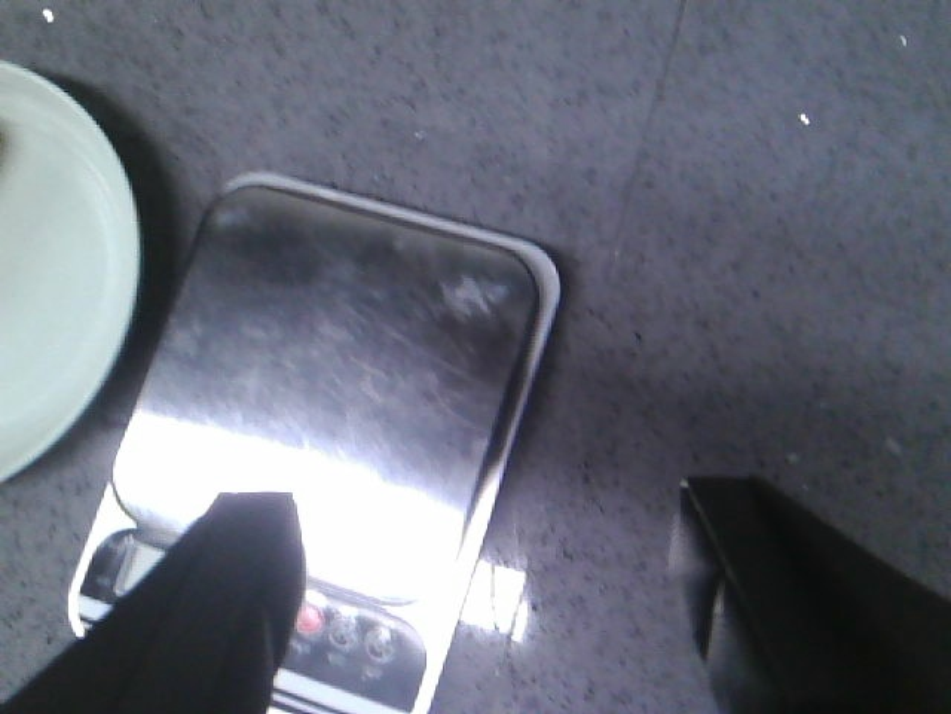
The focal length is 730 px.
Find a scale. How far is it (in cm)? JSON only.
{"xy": [348, 353], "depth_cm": 27.5}
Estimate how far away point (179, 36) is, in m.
0.337
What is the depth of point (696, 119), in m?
0.312
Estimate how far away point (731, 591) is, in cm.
9.4
